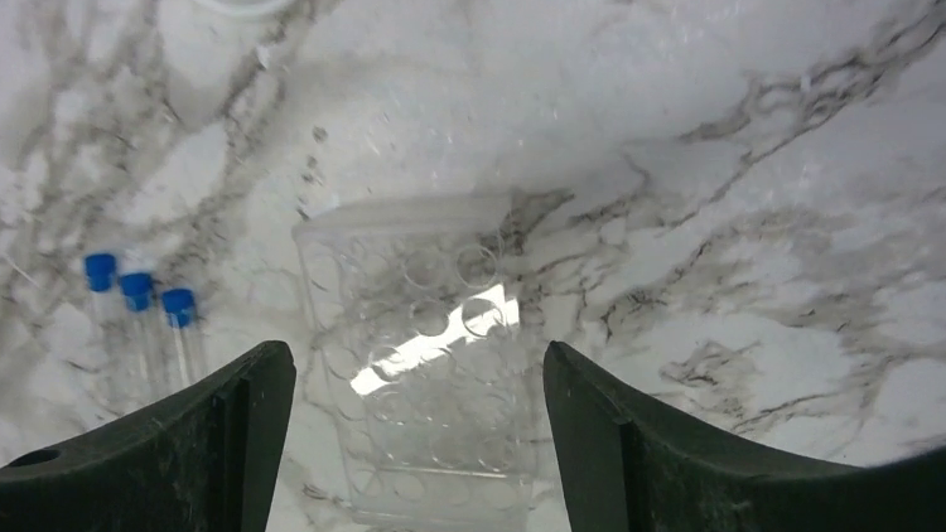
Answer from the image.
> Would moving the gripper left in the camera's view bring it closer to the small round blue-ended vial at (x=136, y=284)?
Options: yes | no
yes
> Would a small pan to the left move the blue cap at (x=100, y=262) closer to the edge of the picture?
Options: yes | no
no
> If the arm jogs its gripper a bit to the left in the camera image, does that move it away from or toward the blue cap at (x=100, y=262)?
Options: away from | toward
toward
